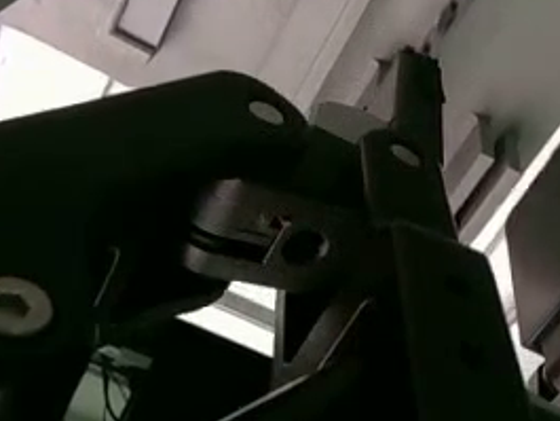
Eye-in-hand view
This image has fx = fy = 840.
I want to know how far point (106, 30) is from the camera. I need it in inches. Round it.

10

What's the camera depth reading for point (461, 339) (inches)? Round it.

3

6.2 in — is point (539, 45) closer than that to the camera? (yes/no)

No

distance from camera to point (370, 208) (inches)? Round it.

4

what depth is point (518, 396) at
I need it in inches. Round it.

3

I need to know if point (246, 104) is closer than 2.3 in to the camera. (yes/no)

No

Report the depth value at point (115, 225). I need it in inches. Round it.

4

